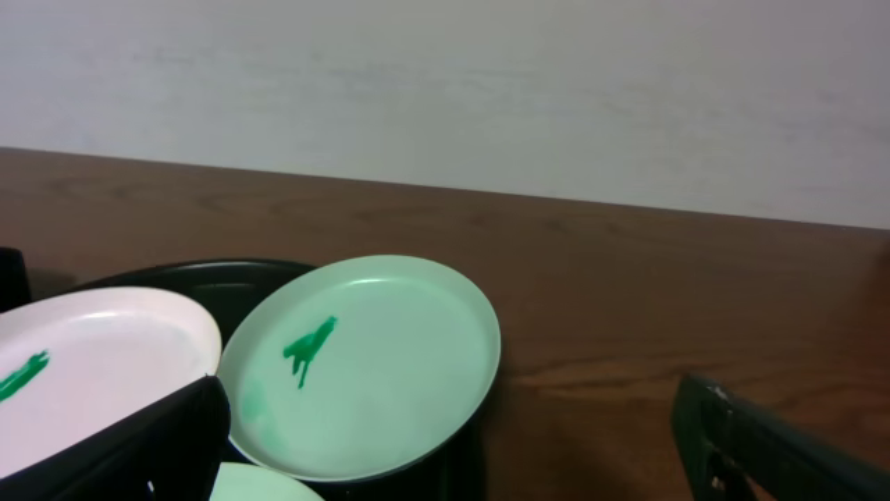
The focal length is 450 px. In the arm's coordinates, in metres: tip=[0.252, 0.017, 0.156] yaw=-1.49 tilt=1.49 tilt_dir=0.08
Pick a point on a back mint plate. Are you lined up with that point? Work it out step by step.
Back mint plate: pixel (363, 363)
Going straight down, the gripper lands: below the picture
Error right in the picture ≈ -0.048 m
Error up in the picture ≈ 0.163 m
Picture right, in the arm's axes = (cos(yaw), sin(yaw)) = (cos(-1.49), sin(-1.49)) = (0.081, -0.997)
Picture up, in the arm's axes = (-sin(yaw), cos(yaw)) = (0.997, 0.081)
Move = error right × picture right + error up × picture up = -0.048 × (0.081, -0.997) + 0.163 × (0.997, 0.081) = (0.159, 0.061) m
New position = tip + move = (0.252, 0.017) + (0.159, 0.061) = (0.411, 0.078) m
Distance to move = √(0.159² + 0.061²) = 0.170 m
Lined up (within 0.02 m)? 0.170 ≥ 0.02, so no
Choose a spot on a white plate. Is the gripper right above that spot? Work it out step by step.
White plate: pixel (98, 368)
Going straight down, the gripper lands: below the picture
Error right in the picture ≈ -0.231 m
Error up in the picture ≈ 0.161 m
Picture right, in the arm's axes = (cos(yaw), sin(yaw)) = (cos(-1.49), sin(-1.49)) = (0.081, -0.997)
Picture up, in the arm's axes = (-sin(yaw), cos(yaw)) = (0.997, 0.081)
Move = error right × picture right + error up × picture up = -0.231 × (0.081, -0.997) + 0.161 × (0.997, 0.081) = (0.142, 0.243) m
New position = tip + move = (0.252, 0.017) + (0.142, 0.243) = (0.394, 0.260) m
Distance to move = √(0.142² + 0.243²) = 0.281 m
Lined up (within 0.02 m)? 0.281 ≥ 0.02, so no
